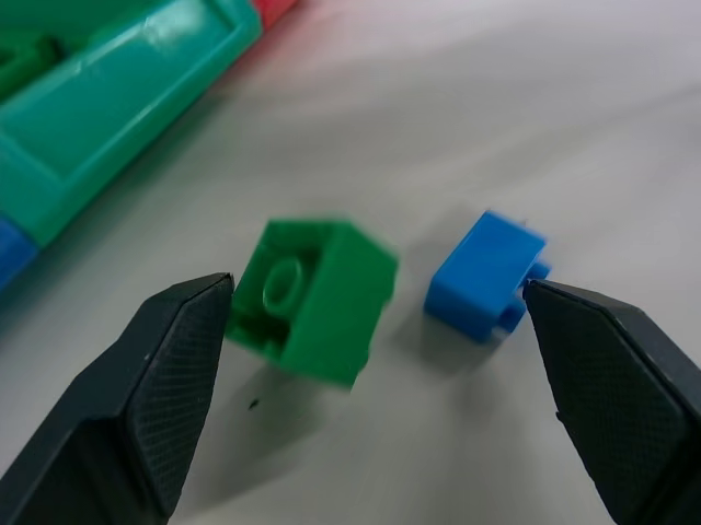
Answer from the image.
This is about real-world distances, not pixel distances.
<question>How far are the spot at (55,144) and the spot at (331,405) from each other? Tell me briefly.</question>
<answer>Estimated: 10.7 cm.</answer>
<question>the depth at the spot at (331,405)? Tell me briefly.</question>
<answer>11.3 cm from the camera.</answer>
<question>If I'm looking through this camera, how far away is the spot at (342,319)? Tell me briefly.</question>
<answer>9.8 cm from the camera.</answer>
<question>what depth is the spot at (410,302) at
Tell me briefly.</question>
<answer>It's about 13.0 cm away.</answer>
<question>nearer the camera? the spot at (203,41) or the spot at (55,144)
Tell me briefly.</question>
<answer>It looks like the spot at (55,144) is nearer.</answer>
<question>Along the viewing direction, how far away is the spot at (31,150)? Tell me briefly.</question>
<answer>Looks like 11.7 cm.</answer>
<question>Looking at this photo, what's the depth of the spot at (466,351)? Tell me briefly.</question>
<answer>The spot at (466,351) sits about 12.0 cm away.</answer>
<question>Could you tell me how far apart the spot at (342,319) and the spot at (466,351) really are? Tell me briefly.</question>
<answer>It's about 4.2 cm.</answer>
